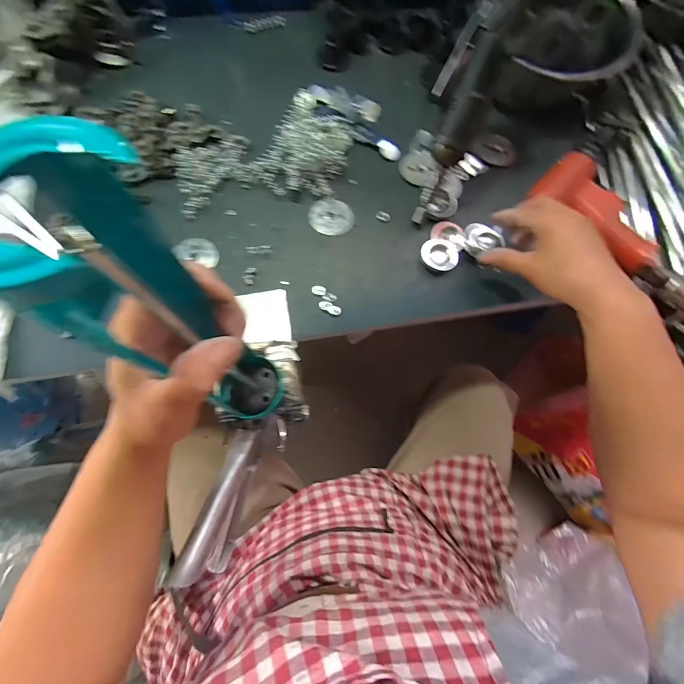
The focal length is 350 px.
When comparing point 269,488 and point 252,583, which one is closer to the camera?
point 252,583

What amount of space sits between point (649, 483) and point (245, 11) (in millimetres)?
706

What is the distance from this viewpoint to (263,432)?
0.36 metres

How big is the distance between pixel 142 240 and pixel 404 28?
1.776 ft

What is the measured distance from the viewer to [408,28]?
0.48 m

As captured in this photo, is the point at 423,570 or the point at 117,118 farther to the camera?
the point at 117,118

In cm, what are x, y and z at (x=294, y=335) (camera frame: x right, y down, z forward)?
(-5.0, -0.7, 36.7)

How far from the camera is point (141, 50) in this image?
457 mm

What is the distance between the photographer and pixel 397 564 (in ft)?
1.16

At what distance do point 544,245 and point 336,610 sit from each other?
344mm

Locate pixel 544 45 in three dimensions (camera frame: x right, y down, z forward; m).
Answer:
(0.247, -0.361, 0.424)

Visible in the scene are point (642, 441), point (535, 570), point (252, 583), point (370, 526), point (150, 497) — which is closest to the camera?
point (150, 497)

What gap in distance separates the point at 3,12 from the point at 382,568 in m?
0.73

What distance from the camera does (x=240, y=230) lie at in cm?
39.9

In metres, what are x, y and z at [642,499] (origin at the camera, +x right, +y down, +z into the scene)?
(0.229, 0.120, 0.265)

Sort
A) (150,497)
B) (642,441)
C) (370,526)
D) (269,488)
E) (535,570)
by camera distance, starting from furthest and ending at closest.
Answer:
(535,570)
(269,488)
(370,526)
(642,441)
(150,497)

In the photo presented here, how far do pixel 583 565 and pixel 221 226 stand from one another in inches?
32.00

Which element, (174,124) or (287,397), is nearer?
(287,397)

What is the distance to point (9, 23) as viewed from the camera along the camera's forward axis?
39.2 centimetres

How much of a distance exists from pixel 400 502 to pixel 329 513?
106 millimetres

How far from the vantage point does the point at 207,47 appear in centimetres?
47.3

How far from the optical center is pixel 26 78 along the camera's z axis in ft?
1.34

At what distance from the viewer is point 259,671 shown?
8.16 inches
